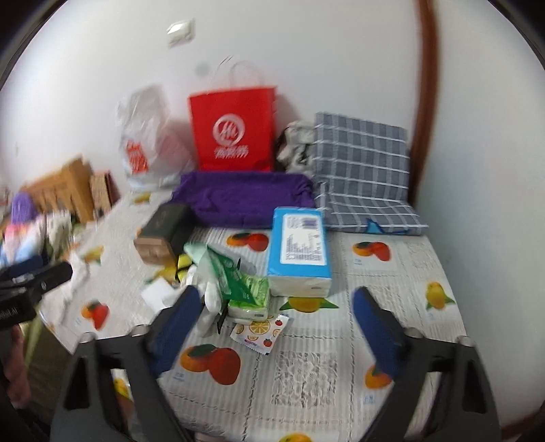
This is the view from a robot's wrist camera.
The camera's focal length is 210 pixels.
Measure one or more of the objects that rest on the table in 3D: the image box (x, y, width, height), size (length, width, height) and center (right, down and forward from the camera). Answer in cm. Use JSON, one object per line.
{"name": "blue white box", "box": [267, 207, 64, 91], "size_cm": [14.8, 8.6, 6.0], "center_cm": [4.1, 5.1, 34.1]}

